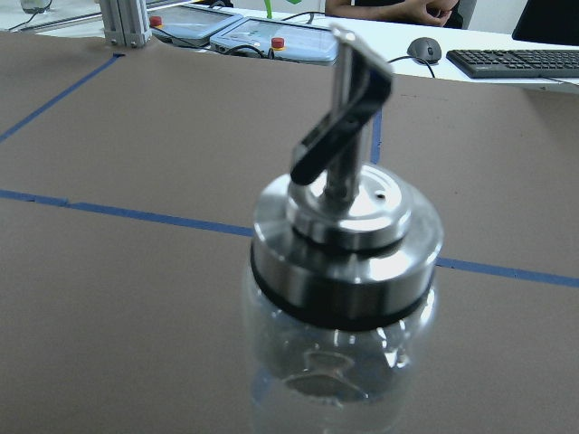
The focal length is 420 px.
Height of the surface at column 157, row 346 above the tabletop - 0 millimeters
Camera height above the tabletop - 239 millimeters
